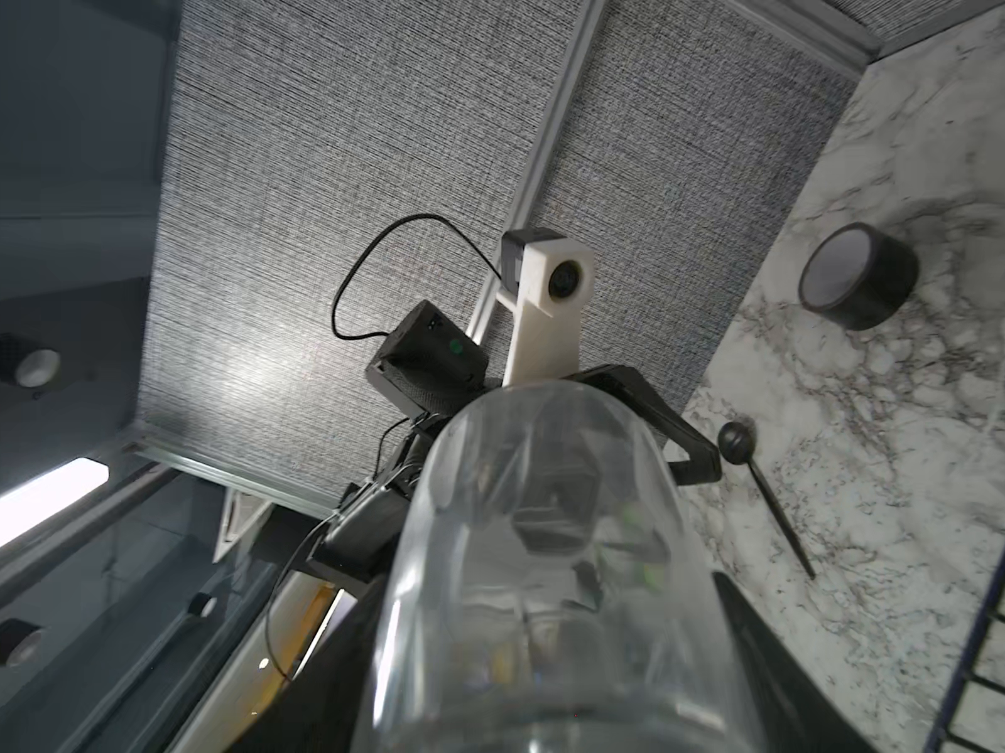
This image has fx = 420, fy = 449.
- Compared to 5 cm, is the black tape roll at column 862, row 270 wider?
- yes
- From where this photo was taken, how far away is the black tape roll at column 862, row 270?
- The camera is 40.0 cm from the black tape roll at column 862, row 270.
